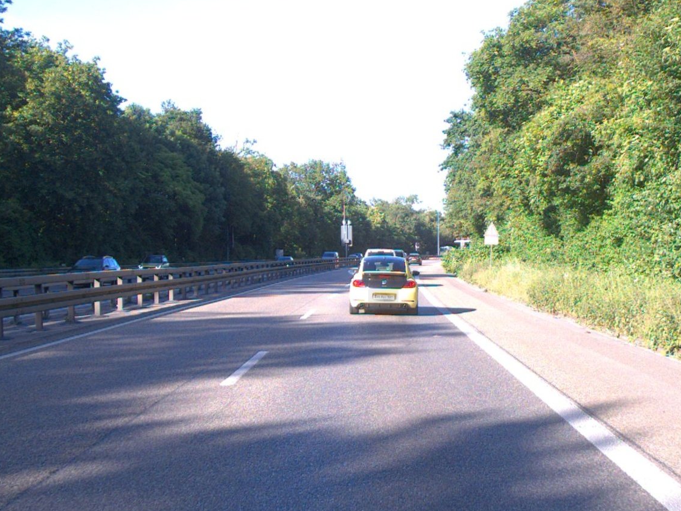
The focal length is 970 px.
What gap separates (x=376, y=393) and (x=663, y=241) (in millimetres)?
17877

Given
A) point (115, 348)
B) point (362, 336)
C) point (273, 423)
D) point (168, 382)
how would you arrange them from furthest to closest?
point (362, 336) > point (115, 348) > point (168, 382) > point (273, 423)

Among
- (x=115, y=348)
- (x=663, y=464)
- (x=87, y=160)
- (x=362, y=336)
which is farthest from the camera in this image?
(x=87, y=160)

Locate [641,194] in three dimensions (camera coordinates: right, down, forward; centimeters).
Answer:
(942, -182, 3008)

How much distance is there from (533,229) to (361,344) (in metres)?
37.7

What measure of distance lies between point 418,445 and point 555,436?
1.33 m

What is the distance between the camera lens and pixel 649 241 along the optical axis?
87.2 ft

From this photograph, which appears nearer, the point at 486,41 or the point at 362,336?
the point at 362,336

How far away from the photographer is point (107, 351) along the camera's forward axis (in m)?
14.9

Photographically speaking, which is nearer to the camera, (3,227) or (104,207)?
(3,227)

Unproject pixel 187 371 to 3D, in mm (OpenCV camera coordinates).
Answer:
(-1965, 1421, 12702)

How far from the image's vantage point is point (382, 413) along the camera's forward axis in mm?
9415

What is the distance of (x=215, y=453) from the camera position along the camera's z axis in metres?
7.53

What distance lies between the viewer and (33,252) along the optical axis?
207 feet

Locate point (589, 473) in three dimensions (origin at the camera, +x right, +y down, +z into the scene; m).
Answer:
(1.80, 1.50, 6.95)

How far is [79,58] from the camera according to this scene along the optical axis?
217 feet

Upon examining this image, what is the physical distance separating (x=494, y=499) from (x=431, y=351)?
9.35 meters

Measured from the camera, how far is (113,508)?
5952 millimetres

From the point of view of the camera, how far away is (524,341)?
17552 mm

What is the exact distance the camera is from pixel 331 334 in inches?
730

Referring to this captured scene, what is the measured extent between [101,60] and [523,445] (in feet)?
208

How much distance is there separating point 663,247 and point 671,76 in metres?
4.84
